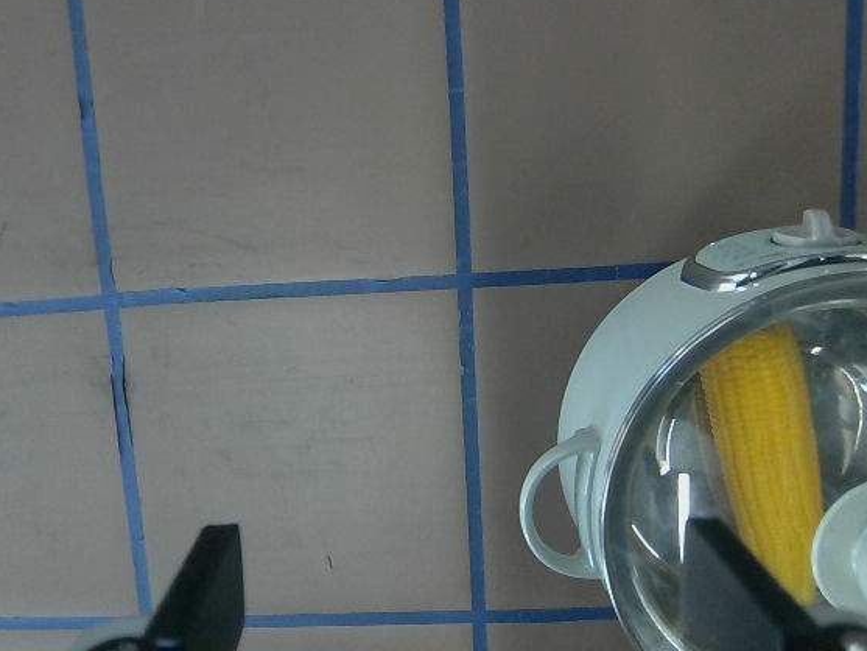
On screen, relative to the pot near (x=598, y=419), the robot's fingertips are lower.
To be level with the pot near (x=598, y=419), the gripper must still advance 0.208 m.
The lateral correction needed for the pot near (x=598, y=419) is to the right.
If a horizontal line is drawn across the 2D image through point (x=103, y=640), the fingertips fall above it.
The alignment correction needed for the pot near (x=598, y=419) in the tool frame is 0.090 m to the right and 0.037 m down.
